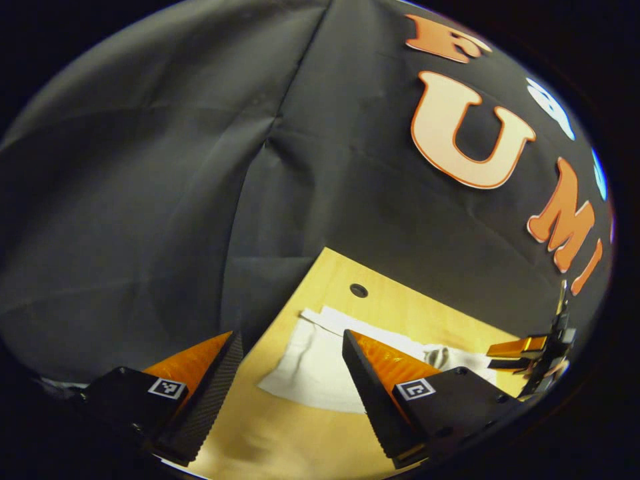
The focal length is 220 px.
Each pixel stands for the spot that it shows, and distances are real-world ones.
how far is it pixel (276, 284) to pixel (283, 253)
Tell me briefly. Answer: About 12.3 cm apart.
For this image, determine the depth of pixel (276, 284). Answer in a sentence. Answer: The camera is 67.8 cm from pixel (276, 284).
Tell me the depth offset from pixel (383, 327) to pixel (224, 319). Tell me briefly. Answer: by 16.0 cm
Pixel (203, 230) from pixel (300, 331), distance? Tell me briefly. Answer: Approximately 33.6 cm.
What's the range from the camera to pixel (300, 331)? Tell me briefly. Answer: 37.1 cm from the camera.
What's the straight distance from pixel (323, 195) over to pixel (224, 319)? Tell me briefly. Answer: 57.1 cm
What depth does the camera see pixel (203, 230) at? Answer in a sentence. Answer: It's about 44.5 cm away.
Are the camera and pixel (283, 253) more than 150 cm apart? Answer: no
